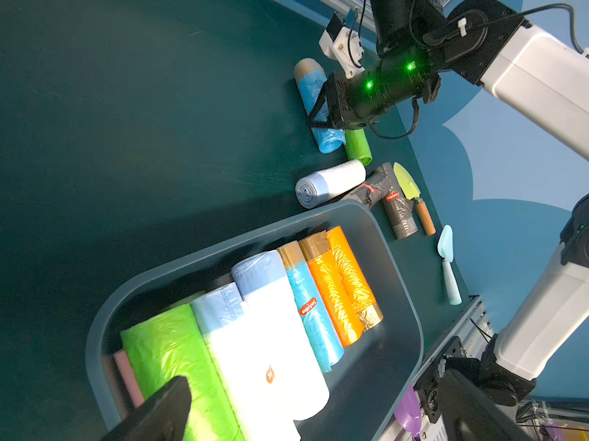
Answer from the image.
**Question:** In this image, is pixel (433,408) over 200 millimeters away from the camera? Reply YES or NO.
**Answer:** YES.

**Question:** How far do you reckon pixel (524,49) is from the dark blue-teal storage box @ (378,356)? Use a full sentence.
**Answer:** Going straight from pixel (524,49) to the dark blue-teal storage box @ (378,356) covers 386 millimeters.

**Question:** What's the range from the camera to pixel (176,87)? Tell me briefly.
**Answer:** Judging by eye, pixel (176,87) is 336 millimeters from the camera.

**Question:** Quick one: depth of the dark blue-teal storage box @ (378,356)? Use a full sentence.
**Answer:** Looking through the camera, the dark blue-teal storage box @ (378,356) is about 363 millimeters away.

